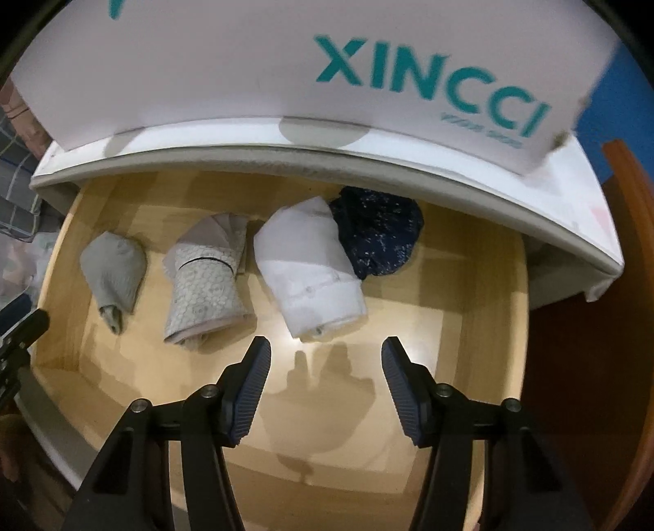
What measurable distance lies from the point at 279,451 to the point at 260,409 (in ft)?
0.14

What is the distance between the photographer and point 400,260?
0.20 m

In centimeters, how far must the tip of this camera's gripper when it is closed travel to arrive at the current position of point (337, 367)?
7.9

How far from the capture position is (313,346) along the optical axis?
202 millimetres

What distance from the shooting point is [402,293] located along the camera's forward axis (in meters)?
0.21

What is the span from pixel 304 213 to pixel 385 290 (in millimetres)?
96

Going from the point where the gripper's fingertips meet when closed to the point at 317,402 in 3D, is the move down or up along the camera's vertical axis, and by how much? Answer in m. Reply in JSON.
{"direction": "down", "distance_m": 0.069}

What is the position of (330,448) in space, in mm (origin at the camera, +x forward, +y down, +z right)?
(175, 147, 5)

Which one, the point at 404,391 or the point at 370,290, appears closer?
the point at 404,391

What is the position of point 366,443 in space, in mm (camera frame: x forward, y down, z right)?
(176, 142, 35)

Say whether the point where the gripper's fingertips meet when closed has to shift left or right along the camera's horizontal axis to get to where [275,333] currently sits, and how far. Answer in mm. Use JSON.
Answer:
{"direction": "left", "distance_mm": 42}

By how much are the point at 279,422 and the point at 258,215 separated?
0.19 m

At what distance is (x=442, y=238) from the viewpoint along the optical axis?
0.23 meters

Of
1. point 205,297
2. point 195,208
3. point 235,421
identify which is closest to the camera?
point 235,421

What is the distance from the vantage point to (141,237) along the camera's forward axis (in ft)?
0.77

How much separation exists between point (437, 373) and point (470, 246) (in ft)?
0.41

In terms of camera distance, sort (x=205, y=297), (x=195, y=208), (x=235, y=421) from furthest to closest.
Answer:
(x=195, y=208) → (x=205, y=297) → (x=235, y=421)

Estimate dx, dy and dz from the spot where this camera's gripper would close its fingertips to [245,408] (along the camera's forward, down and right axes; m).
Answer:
(-0.051, 0.012, -0.030)

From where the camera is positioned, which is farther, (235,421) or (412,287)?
(412,287)

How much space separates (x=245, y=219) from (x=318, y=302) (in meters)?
0.11

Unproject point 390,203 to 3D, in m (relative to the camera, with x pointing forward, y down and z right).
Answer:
(0.198, -0.059, 0.055)

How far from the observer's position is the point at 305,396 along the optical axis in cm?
19.0

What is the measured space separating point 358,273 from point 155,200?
0.26m

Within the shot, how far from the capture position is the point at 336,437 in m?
0.18

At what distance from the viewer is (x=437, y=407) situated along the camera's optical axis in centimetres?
6.8

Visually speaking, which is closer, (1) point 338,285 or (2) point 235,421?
(2) point 235,421

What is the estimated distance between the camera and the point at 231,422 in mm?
65
